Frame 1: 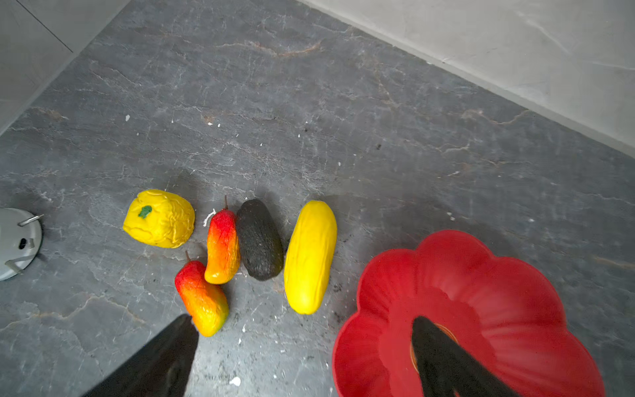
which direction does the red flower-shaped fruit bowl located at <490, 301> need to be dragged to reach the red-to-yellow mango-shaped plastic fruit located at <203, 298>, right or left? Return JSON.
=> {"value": "left"}
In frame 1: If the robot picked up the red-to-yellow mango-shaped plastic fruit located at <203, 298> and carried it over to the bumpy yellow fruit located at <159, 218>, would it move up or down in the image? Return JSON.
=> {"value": "up"}
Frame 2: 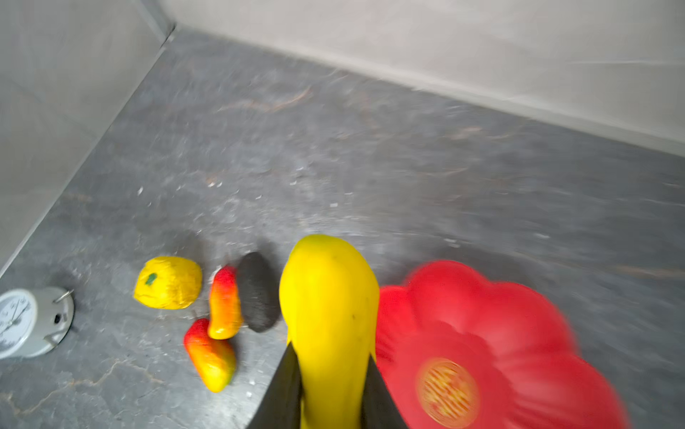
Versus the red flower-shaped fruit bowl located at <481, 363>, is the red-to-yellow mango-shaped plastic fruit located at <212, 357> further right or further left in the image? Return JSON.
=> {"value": "left"}
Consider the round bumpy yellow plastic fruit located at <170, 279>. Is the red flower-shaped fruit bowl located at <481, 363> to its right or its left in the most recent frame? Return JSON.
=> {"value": "right"}
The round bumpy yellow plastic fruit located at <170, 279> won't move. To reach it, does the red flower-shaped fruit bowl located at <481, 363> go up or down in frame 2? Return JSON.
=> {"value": "up"}
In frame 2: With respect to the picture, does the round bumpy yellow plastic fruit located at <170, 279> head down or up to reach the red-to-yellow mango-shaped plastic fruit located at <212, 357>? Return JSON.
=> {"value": "down"}
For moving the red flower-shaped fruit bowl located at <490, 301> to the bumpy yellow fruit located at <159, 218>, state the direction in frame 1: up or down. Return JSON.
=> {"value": "up"}
